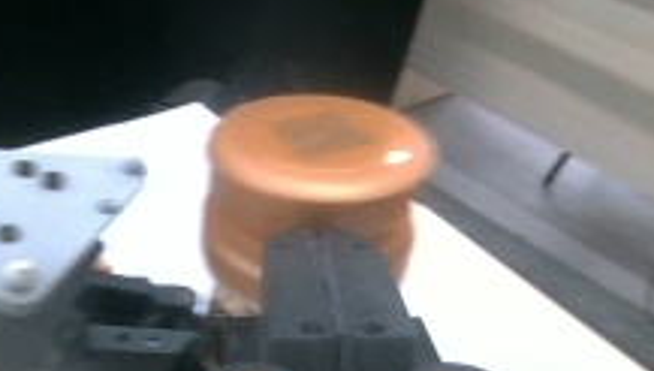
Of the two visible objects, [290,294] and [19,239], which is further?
[19,239]

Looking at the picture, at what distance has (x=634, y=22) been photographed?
137.6 cm

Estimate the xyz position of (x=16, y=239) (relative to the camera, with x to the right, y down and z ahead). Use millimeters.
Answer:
(-56, 10, 113)

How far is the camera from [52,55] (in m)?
1.032

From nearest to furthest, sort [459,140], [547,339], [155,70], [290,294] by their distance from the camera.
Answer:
[290,294] → [547,339] → [155,70] → [459,140]

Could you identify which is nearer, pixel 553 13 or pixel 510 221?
pixel 553 13

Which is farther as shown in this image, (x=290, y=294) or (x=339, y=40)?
(x=339, y=40)

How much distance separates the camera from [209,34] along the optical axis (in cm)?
122.0

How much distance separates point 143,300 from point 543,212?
173.9 cm

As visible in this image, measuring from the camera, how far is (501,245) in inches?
65.68

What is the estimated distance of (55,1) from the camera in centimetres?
99.0

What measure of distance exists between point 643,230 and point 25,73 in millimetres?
1542

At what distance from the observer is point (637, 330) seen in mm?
1486

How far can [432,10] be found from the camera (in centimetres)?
168.4

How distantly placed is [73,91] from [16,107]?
0.099m

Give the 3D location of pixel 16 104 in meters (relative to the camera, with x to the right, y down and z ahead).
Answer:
(-0.506, -0.133, 1.031)

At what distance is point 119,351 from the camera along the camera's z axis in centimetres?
16.6

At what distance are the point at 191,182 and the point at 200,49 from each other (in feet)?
2.482

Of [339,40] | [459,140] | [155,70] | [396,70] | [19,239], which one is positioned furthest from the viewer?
[459,140]

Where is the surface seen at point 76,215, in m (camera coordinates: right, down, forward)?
(-0.048, 0.006, 0.120)

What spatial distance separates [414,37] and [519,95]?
31.4cm

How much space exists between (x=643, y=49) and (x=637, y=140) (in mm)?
184

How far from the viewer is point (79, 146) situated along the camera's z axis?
0.536 m
